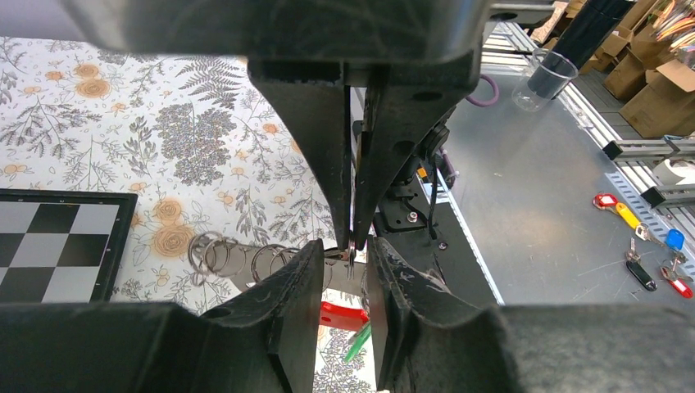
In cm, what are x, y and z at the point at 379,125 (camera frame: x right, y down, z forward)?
(0.9, -2.2, 10.5)

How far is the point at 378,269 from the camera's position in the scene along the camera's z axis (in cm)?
10.7

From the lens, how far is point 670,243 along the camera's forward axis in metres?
0.549

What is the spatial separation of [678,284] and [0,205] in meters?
0.843

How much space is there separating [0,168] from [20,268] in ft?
0.501

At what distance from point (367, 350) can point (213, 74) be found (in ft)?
1.544

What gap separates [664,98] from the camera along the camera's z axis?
223.2cm

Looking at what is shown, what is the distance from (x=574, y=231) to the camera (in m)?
0.527

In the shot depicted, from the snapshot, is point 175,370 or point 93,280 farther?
point 93,280

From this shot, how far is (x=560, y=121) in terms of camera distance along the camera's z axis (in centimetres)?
70.4

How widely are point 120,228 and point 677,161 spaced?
0.935 metres

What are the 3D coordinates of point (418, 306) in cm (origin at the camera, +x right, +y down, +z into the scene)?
(1.5, 2.3, 7.6)

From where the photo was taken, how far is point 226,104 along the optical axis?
52.7 cm

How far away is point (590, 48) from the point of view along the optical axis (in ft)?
2.121

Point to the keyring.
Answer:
(351, 249)

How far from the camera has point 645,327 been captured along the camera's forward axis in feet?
0.105

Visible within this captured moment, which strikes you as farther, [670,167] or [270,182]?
[670,167]

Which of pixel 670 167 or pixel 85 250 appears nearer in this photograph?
pixel 85 250
